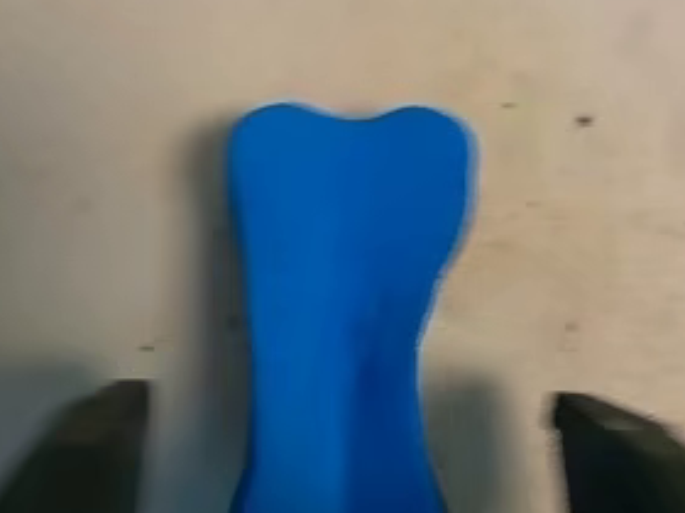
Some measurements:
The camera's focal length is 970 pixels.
The blue eraser at 341,365 is at a depth of 12.9 cm.
The distance from the camera to point 468,511 is 13.6 cm.
Between point 571,475 and point 610,138, the object deeper in the scene is point 610,138.
The z-distance from the camera to point 661,98 is 14.5 cm.
The distance between the lens and point 346,477 is 12.7 cm.
The camera is separated from point 622,111 by 14.5 cm.
The picture puts point 492,84 at a depth of 14.4 cm.
